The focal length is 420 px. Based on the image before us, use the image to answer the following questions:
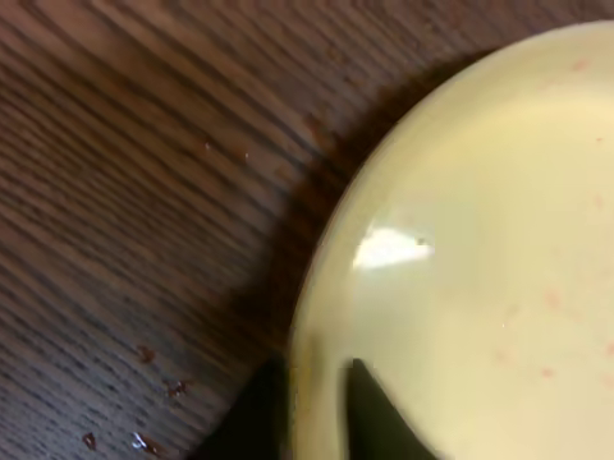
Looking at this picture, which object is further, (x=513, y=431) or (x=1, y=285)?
(x=513, y=431)

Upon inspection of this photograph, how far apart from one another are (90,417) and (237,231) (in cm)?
6.4

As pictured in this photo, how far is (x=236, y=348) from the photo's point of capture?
0.118 metres

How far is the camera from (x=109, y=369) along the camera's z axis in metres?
0.113

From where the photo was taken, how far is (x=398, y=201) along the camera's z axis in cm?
11.2

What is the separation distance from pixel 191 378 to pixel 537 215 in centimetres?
10.9

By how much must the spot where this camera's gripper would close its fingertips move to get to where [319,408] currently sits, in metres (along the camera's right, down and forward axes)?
(0.003, 0.014, 0.016)

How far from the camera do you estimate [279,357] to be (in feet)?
0.397

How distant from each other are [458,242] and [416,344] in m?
0.032

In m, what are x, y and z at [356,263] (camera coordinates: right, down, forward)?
(0.014, 0.009, 0.115)

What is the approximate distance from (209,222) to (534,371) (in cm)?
11.2

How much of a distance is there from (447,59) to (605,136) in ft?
0.163

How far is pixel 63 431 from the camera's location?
0.112 meters

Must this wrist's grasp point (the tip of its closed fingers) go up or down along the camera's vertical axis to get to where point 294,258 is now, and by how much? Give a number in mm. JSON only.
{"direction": "up", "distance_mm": 26}

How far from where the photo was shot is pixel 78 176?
0.358ft

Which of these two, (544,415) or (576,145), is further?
(544,415)

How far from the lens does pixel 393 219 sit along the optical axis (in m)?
0.113

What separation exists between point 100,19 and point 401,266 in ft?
0.340

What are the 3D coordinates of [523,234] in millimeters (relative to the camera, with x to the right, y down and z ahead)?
(63, 1, 119)

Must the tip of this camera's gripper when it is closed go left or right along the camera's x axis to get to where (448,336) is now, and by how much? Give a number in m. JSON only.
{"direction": "right", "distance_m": 0.042}

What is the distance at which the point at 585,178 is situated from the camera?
11.7 centimetres

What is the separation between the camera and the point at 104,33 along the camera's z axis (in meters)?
0.108

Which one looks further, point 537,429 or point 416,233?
point 537,429

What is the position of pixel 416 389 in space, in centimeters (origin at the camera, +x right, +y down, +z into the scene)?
(3.3, 4.8, 12.3)

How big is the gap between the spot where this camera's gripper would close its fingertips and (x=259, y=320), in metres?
0.029
